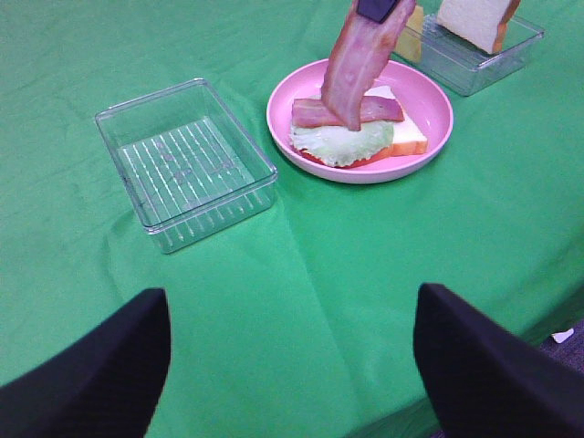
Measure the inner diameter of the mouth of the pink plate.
20.0 centimetres
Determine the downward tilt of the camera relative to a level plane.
52°
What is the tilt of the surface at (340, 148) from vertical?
83°
